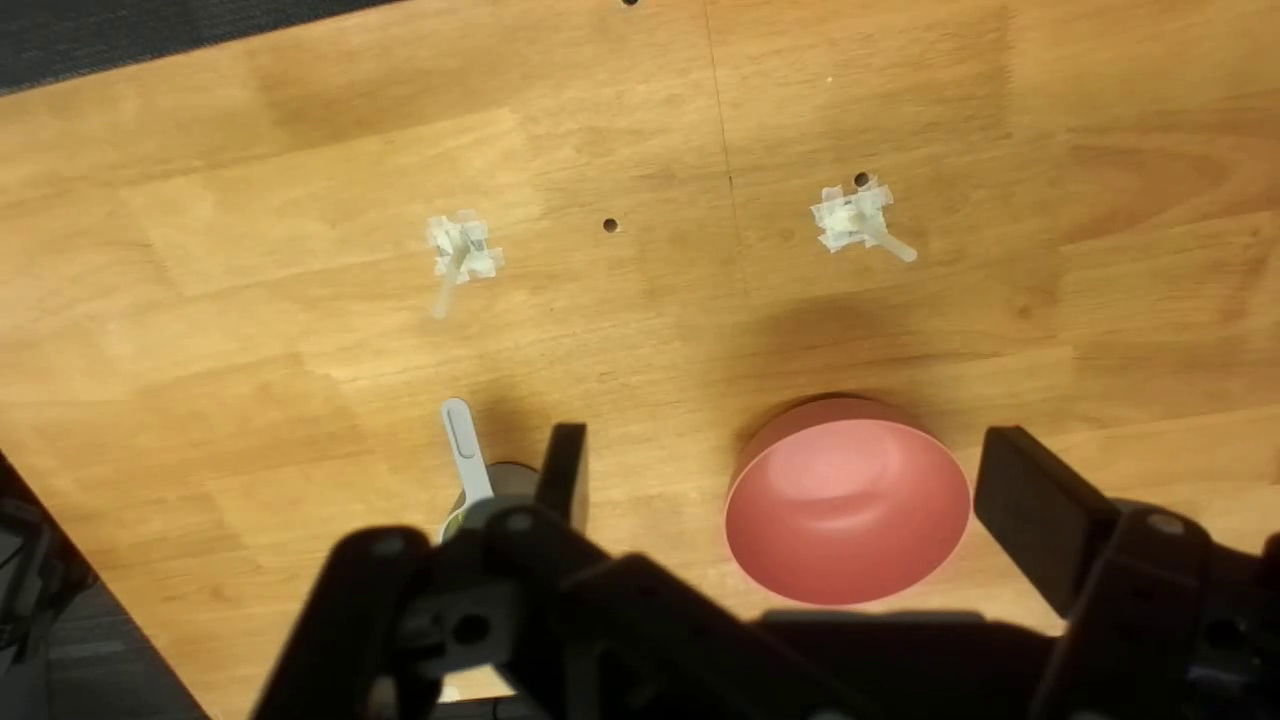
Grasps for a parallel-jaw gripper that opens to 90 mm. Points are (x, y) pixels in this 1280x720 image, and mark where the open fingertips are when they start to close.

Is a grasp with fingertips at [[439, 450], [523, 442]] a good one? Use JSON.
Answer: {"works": true}

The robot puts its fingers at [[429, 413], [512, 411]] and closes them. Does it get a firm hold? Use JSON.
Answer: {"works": true}

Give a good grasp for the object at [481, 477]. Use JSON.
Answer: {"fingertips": [[438, 433], [515, 427]]}

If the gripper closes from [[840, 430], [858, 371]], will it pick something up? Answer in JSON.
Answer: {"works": true}

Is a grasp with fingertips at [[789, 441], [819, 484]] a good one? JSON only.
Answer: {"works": false, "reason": "misses"}

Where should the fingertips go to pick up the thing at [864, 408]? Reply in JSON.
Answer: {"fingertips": [[793, 385], [831, 428]]}

